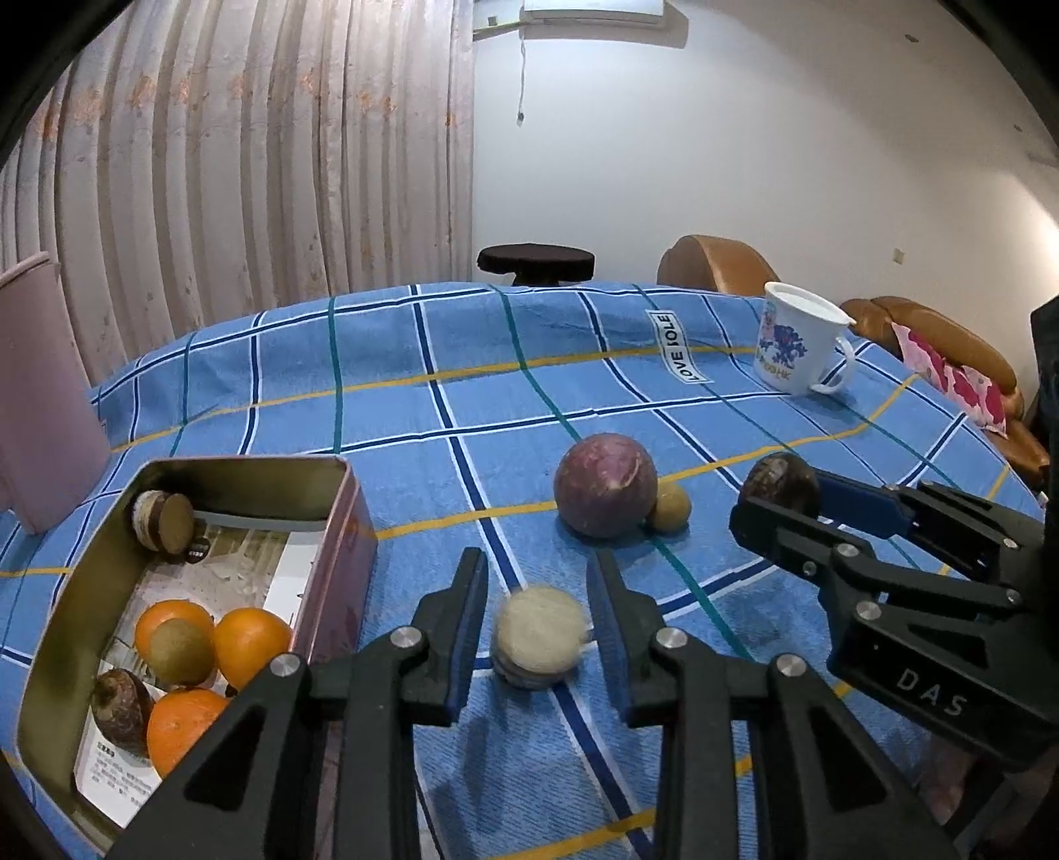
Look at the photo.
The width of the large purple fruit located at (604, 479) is 4.9 cm.
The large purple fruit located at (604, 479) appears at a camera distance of 17.4 cm.
